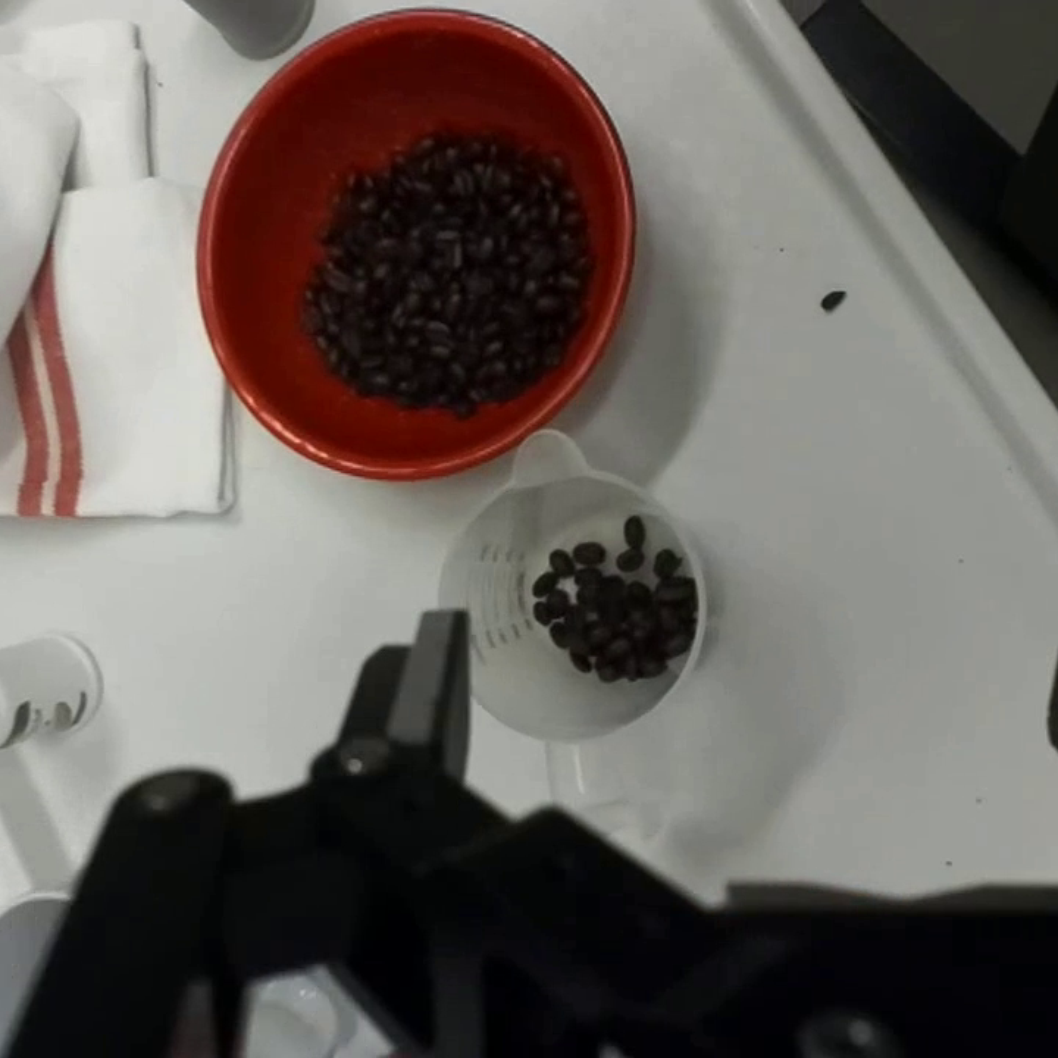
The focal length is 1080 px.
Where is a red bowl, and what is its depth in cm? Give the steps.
Location: (412, 75)
Opposite edges: (249, 409), (581, 78)
Size in the image = √((581 - 249)² + (409 - 78)²) = 469 px
Real size ≈ 16.2 cm
Distance = focal length × real size / size in the image = 1080 × 16.2 / 469 = 37.3 cm
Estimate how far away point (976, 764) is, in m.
0.38
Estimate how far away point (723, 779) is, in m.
0.40
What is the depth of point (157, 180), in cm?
44.5
